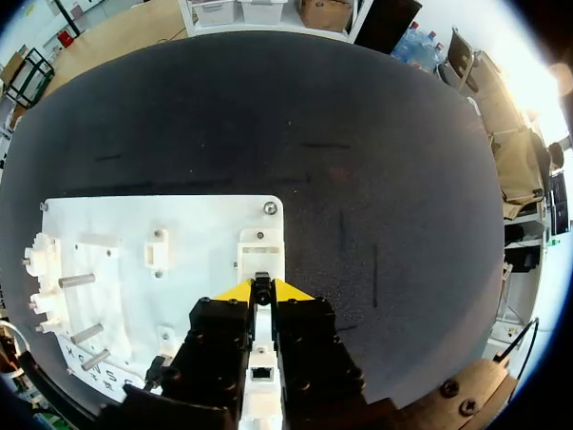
Between the small dark connector at (260, 286) and point (135, 116), the distance is 19.7 centimeters.
Between point (254, 152) and point (350, 277), the distance is 12.5 centimeters.
Between point (173, 210) and point (434, 274), the distance is 25.3 centimeters.
Between point (155, 62) and point (368, 115), the distance is 25.6 centimeters.
Seen from the camera, the small dark connector at (260, 286) lies at a depth of 10.0 centimeters.
Point (173, 210) has a depth from the camera of 13.5 centimeters.
